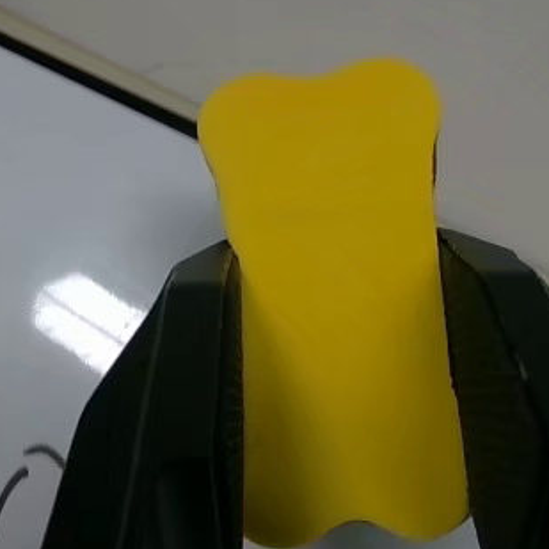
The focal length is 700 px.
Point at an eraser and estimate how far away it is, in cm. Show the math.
Position in the image: (336, 306)
Endpoints: (316, 74), (349, 523)
Span in pixels = sqrt((349 - 316)**2 + (523 - 74)**2) = 450 px
True span ~ 6.3 cm
Distance = focal length * true span / span in pixels = 700 * 6.3 / 450 = 9.8 cm
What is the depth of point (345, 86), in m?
0.106
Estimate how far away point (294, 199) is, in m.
0.099
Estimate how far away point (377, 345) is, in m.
0.091
